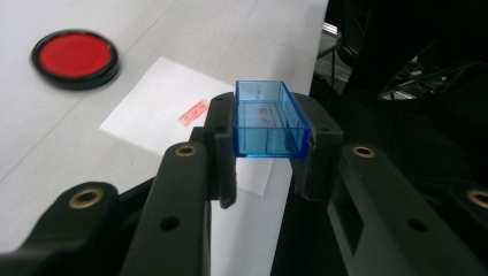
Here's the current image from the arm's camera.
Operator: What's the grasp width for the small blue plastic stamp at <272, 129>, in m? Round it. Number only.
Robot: 0.03
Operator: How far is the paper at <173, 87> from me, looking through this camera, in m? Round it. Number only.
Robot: 0.25
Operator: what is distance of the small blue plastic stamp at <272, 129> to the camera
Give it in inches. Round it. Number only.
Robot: 3
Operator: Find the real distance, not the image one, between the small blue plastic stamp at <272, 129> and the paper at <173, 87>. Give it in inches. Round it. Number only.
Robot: 7
